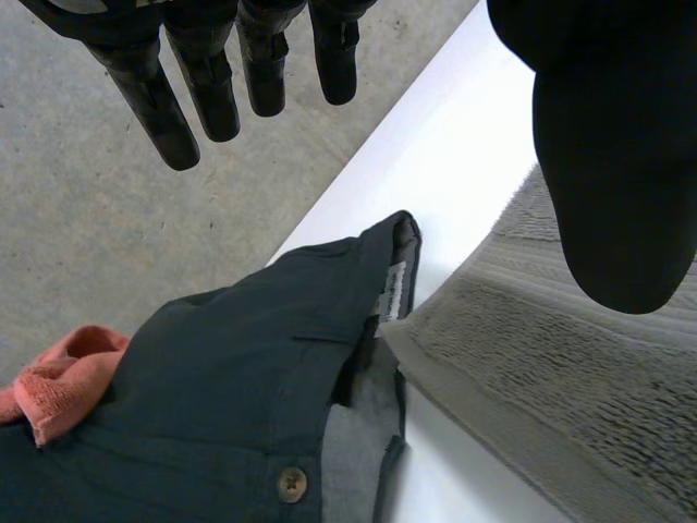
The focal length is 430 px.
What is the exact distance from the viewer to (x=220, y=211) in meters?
0.621

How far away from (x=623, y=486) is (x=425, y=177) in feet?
1.029

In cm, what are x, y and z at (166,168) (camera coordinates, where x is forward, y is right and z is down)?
(58.4, -25.1, -13.3)

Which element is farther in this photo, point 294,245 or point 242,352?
point 294,245

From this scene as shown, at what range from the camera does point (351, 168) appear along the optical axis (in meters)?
0.635

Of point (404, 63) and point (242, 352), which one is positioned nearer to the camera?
point (242, 352)

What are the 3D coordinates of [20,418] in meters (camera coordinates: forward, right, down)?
(0.272, -0.211, 0.099)

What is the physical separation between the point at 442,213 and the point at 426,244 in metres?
0.032

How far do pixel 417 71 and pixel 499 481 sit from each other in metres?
0.648

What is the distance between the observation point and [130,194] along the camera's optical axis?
57.3 cm

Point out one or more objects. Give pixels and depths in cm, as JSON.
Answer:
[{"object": "orange cloth", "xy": [54, 386], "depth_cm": 27.2}, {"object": "dark blue garment", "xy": [241, 404], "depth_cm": 26.3}, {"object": "small white label", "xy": [392, 288], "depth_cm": 31.8}, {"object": "button", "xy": [291, 482], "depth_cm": 22.7}]

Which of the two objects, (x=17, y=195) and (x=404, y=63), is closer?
(x=17, y=195)

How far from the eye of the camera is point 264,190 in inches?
25.09

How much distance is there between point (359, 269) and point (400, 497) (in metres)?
0.161

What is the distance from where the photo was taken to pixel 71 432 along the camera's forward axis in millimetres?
277

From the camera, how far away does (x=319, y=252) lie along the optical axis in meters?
0.388

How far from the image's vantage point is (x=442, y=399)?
0.224 metres

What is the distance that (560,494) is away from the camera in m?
0.159
